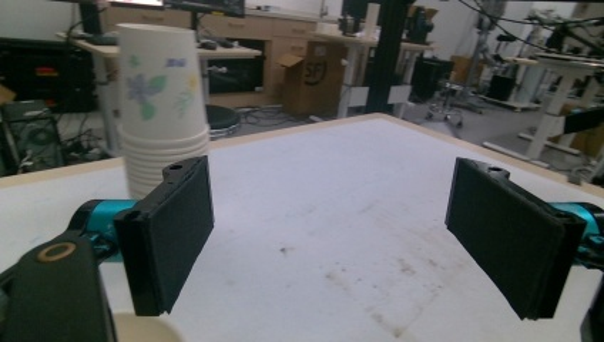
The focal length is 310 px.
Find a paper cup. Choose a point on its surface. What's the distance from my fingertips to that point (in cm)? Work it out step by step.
Where the fingertips would meet: pixel (328, 191), depth ≈ 11.4 cm
Paper cup: pixel (163, 106), depth ≈ 22.8 cm
Forward = object depth - fingertip depth = 22.8 - 11.4 = 11.4 cm
Right of the fingertips ≈ -11.2 cm
Down from the fingertips ≈ -5.5 cm
Straight-line distance = √(forward² + right² + down²) = √(11.4² + (-11.2)² + (-5.5)²) = 16.9 cm
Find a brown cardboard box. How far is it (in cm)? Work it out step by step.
Position in the image: (314, 70)
Edge pixels: (311, 42), (311, 114)
Span in the image = 114 - 42 = 72 px
Physical span ≈ 62.6 cm
Depth = focal length × physical span / span in the image = 310 × 62.6 / 72 = 269.5 cm
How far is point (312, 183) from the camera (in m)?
0.419
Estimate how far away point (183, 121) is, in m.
0.239
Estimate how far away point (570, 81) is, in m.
2.132
